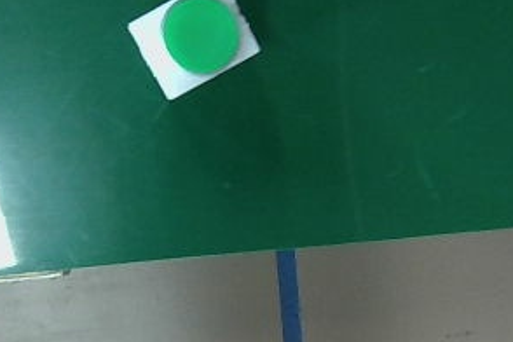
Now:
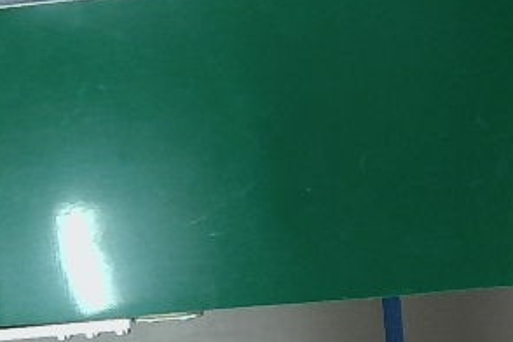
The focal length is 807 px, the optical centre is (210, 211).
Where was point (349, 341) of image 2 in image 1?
[240, 291]
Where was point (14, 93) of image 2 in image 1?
out of view
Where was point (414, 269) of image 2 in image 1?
[310, 219]
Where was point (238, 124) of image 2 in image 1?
[106, 51]
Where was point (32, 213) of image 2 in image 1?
out of view
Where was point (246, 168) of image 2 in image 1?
[117, 103]
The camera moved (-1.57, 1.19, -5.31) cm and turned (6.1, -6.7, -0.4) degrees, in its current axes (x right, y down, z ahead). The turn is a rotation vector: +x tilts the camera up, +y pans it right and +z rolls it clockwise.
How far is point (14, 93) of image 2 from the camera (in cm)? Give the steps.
In image 1: out of view, so can't triangulate
Estimated depth: about 37.9 cm
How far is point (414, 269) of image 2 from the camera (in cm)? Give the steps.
In image 1: (310, 219)
Lens distortion: small
With the camera's turn undone = (310, 219) rotated by (-6.1, 6.7, 0.4) degrees = (408, 308)
Shift in y = 308 - 269 = 39 px
Pixels from centre = 308 - 211 = 97 px
Depth = (focal length * move down - pixels from centre * move ahead) / shift = (807 * 1.19 - 97 * (-5.31)) / 39 = (960.33 - (-515.07)) / 39 = 1475.4 / 39 = 37.8 cm
